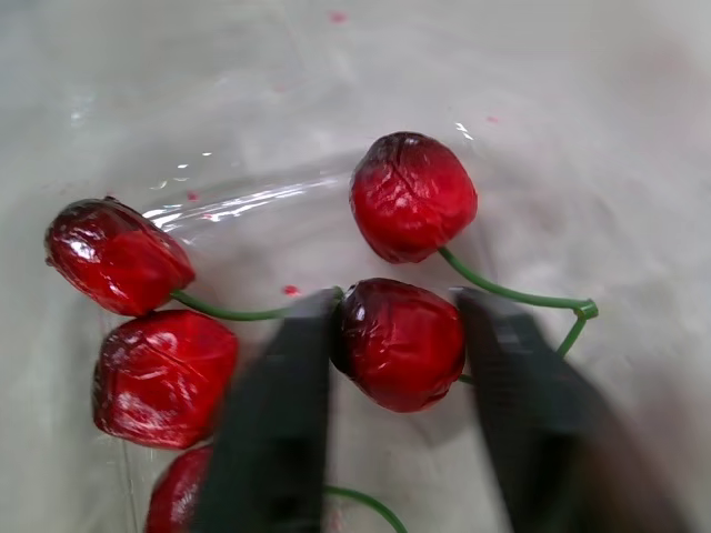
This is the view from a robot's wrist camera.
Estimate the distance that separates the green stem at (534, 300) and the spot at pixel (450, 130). The direct distance between the green stem at (534, 300) and the spot at pixel (450, 130) works out to 5.3 cm.
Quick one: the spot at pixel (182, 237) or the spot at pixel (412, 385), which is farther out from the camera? Of the spot at pixel (412, 385) and the spot at pixel (182, 237), the more distant from the viewpoint is the spot at pixel (182, 237).
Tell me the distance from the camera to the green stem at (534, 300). From the viewpoint of this photo, the green stem at (534, 300) is 11.0 cm away.
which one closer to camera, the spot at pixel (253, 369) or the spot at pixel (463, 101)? Comparing the spot at pixel (253, 369) with the spot at pixel (463, 101), the nearer to the camera is the spot at pixel (253, 369).
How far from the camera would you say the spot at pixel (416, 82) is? The camera sees the spot at pixel (416, 82) at a depth of 13.0 cm.
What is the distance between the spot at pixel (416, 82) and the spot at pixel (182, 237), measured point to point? The direct distance between the spot at pixel (416, 82) and the spot at pixel (182, 237) works out to 8.2 cm.
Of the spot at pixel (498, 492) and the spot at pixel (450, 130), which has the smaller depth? Between the spot at pixel (450, 130) and the spot at pixel (498, 492), the nearer to the camera turns out to be the spot at pixel (498, 492).
